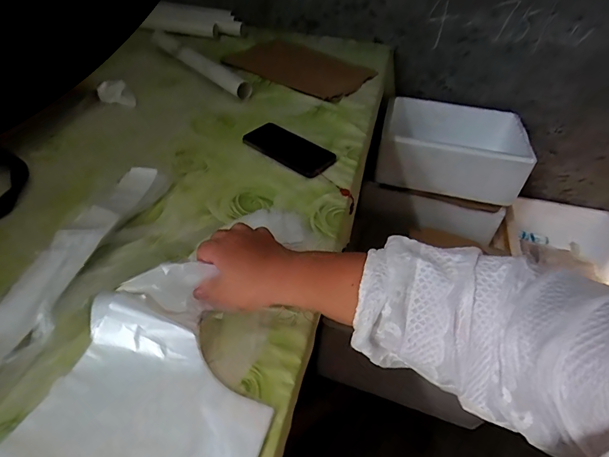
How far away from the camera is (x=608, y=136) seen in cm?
116.5

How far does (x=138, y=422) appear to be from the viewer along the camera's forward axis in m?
0.34

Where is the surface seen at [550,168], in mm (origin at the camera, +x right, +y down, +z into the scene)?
(829, -200, 1263)

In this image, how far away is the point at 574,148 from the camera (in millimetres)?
1192

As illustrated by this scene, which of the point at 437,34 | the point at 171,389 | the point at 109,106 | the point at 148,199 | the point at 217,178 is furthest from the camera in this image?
the point at 437,34

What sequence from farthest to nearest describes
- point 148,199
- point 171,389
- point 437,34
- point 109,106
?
point 437,34 → point 109,106 → point 148,199 → point 171,389

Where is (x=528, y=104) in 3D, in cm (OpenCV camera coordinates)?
(67.4, -37.3, 112.9)

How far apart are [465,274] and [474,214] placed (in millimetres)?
821

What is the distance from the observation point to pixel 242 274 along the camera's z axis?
38.9 centimetres

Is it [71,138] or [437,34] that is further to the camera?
[437,34]

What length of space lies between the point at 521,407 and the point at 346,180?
1.322 feet

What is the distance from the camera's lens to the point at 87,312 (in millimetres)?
417

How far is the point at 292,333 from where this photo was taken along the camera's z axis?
418 mm

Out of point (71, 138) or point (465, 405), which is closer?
point (465, 405)

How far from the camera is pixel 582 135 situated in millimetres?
1162

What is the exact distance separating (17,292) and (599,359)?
533mm

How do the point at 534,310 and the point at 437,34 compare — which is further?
the point at 437,34

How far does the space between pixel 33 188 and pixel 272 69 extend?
0.63 metres

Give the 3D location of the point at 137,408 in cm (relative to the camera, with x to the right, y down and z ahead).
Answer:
(-15.7, 16.9, 35.3)

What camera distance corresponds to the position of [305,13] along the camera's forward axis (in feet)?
3.36

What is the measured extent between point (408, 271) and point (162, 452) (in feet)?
0.88

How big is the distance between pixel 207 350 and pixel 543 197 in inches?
54.49

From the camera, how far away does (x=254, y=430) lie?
0.34 meters
